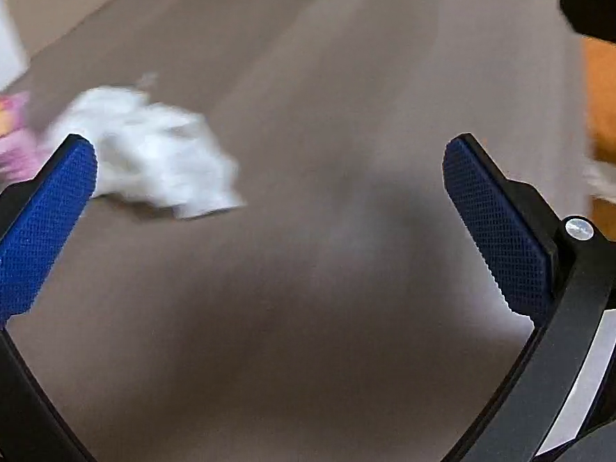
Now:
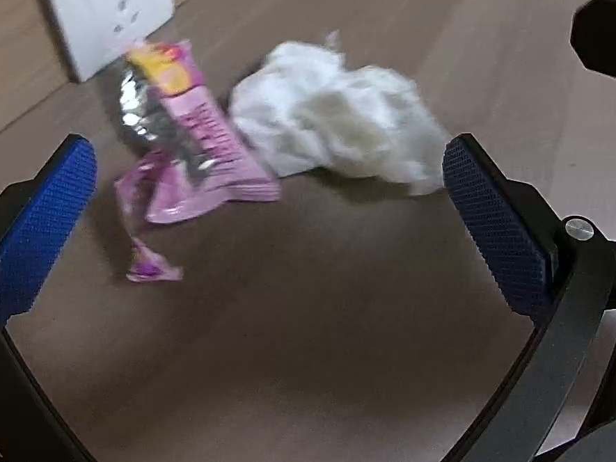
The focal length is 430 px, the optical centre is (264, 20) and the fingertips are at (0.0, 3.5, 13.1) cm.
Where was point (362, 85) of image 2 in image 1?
[133, 122]
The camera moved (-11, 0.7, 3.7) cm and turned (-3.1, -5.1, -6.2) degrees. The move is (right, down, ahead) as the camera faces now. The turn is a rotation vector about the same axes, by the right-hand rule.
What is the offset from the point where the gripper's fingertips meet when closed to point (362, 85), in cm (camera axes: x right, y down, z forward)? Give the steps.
Match in image 1: (133, 122)
Lens distortion: small
Without the rotation = (133, 122) rotated by (3.1, 5.1, 6.2) degrees = (166, 84)
Disparity in x = 166 - 362 = -196 px
Pixels from centre = 166 - 264 = -98 px
Depth = (focal length · move right - pixels from centre · move ahead) / disparity = (430 · (-11) - (-98) · 3.7) / (-196) = (-4730 - (-362.6)) / (-196) = -4367.4 / (-196) = 22.3 cm
Right of the camera ≈ 5.3 cm
Down from the camera ≈ 3.5 cm
From the fingertips = (right, down, depth) - fingertips = (5.3, 3.5, 22.3) - (0.0, 3.5, 13.1) = (5.3, 0.0, 9.2) cm
Is that point where the fingertips would close? no
